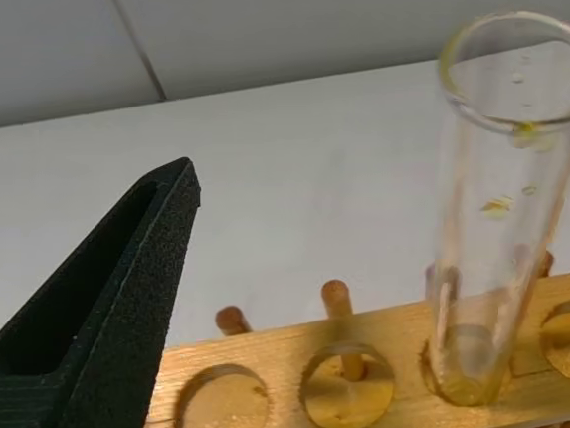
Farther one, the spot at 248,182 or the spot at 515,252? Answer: spot at 248,182
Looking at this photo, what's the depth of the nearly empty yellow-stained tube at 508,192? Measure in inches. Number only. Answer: 2.9
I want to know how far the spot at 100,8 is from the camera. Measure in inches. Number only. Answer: 12.5
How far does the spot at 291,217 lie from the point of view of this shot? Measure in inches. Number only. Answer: 11.6
